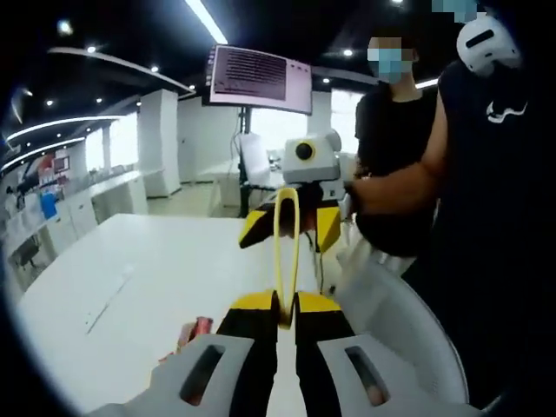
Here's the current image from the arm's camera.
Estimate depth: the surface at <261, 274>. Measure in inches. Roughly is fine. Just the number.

20

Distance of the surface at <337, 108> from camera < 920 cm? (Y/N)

Y

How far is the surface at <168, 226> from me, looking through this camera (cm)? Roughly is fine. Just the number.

75

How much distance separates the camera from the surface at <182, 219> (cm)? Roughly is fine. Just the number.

83

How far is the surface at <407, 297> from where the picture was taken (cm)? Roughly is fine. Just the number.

23

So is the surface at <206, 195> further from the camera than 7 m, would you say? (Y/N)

N

